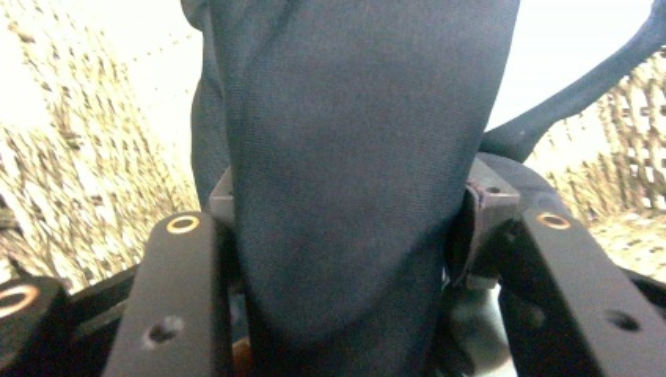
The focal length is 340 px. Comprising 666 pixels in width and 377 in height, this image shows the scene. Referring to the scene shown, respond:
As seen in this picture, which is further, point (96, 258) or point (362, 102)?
point (96, 258)

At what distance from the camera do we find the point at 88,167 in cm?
14.8

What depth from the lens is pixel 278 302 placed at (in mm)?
79

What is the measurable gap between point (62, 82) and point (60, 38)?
0.027 m

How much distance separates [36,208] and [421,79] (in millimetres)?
131

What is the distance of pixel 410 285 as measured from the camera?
8.1 centimetres

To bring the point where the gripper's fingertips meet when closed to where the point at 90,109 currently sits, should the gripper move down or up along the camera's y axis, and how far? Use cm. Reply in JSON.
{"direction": "up", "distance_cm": 3.4}

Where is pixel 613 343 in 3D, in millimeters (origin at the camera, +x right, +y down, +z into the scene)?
(40, 22, 49)

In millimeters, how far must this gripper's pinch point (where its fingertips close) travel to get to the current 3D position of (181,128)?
137

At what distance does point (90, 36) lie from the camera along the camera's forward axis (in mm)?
182

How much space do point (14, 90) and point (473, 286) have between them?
0.560ft

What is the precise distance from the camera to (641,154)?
0.189 metres

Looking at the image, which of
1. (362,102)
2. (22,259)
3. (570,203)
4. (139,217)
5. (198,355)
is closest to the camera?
(198,355)

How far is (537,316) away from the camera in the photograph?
0.064 meters

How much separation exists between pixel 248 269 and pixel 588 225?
21.4 cm

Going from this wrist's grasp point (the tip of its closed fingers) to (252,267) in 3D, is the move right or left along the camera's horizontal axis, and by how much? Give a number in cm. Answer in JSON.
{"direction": "left", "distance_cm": 2.3}

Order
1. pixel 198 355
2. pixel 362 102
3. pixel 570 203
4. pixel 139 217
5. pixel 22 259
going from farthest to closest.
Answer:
1. pixel 570 203
2. pixel 139 217
3. pixel 22 259
4. pixel 362 102
5. pixel 198 355

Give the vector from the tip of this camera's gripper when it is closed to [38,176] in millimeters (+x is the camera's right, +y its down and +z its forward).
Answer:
(-110, 0, 13)

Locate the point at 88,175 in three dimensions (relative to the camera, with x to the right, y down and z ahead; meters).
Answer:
(-0.106, -0.006, 0.146)

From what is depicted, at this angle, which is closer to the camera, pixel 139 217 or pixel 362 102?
pixel 362 102

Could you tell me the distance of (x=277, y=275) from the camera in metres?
0.078

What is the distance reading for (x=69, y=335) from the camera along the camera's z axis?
0.208ft

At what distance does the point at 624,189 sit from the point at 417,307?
193 mm

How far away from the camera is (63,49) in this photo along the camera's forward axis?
0.525 ft

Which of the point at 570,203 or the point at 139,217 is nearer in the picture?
the point at 139,217

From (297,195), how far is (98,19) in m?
0.198

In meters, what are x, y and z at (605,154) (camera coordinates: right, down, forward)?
(0.159, -0.020, 0.198)
